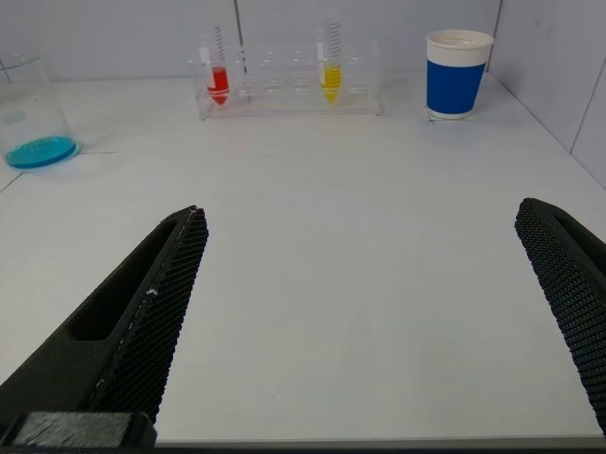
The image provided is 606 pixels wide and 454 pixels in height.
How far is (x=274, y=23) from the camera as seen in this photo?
25.28 inches

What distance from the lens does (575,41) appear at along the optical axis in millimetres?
415

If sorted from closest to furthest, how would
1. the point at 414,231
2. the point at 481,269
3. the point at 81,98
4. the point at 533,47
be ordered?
the point at 481,269
the point at 414,231
the point at 533,47
the point at 81,98

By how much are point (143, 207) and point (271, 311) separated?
0.186m

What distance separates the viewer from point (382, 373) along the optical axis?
0.781 ft

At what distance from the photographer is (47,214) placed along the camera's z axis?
397mm

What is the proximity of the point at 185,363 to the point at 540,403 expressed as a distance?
0.206m

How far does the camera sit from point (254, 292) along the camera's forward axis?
0.977 feet

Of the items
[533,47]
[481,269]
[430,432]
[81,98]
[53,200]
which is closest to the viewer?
[430,432]

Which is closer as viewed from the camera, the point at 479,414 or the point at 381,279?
the point at 479,414

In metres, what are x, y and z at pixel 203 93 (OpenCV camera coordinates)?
(-0.128, -0.174, 0.544)

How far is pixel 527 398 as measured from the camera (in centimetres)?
21.7

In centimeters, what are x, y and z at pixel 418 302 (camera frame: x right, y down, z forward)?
(8.0, 5.2, 28.0)

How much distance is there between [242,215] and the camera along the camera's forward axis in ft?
1.231

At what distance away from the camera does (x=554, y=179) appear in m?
0.391

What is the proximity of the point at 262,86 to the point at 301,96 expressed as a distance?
0.295 ft

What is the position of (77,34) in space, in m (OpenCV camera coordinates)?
(-0.355, -0.304, 0.675)

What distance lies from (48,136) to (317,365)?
15.96 inches

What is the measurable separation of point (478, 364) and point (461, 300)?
0.051m

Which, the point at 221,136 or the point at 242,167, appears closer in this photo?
the point at 242,167

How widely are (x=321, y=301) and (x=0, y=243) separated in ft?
0.934

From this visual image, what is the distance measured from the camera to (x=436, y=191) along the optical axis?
38.7cm

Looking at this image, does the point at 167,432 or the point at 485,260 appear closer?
the point at 167,432
